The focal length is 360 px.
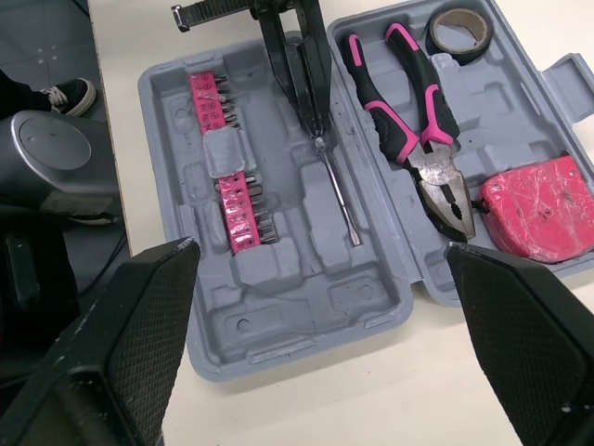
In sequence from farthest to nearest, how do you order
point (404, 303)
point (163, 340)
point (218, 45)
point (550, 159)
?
point (218, 45)
point (550, 159)
point (404, 303)
point (163, 340)

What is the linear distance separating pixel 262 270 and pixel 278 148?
8.1 cm

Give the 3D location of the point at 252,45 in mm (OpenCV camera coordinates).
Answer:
(-30, -122, 242)

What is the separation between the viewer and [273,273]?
0.663ft

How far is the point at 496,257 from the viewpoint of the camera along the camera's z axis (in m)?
0.079

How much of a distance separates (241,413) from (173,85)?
0.214 meters

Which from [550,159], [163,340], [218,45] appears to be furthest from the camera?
[218,45]

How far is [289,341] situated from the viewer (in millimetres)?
193

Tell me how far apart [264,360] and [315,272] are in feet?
0.180

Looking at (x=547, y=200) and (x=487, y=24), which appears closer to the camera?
(x=547, y=200)

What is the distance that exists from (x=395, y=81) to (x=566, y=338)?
0.217 meters

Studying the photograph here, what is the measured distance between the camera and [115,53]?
271 mm

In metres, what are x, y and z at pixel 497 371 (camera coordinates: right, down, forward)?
(0.044, 0.031, 0.078)

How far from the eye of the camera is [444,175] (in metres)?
0.215

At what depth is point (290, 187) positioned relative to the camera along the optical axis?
0.223 meters

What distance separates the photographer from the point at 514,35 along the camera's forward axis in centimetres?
23.8

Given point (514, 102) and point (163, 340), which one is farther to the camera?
point (514, 102)

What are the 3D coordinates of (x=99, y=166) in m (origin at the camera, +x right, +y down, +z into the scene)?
(-0.187, -0.057, 0.341)

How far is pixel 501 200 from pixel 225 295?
0.555 ft

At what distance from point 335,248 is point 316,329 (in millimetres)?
46

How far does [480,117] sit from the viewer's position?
0.228 m

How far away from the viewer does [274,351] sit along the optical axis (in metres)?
0.188
